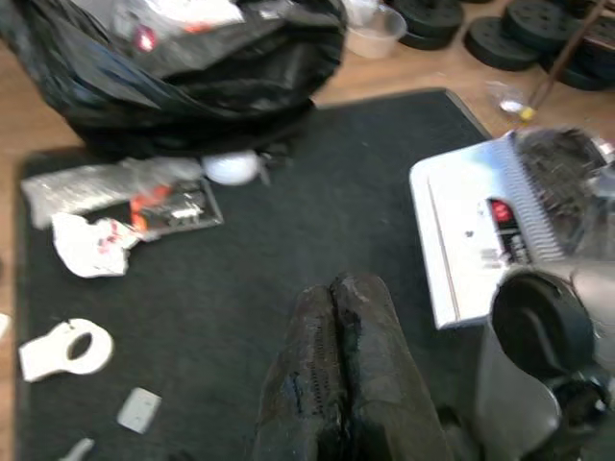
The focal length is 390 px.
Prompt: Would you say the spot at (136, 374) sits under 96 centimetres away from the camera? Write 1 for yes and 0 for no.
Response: 1

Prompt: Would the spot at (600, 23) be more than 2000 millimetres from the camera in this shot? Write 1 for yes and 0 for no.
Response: 0

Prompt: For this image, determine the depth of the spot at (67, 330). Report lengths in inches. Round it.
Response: 21 inches

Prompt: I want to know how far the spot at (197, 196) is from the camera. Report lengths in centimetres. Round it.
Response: 66 centimetres

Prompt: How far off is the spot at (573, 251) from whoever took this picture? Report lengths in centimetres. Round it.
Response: 43 centimetres

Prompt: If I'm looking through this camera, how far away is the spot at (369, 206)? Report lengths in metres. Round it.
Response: 0.71 metres

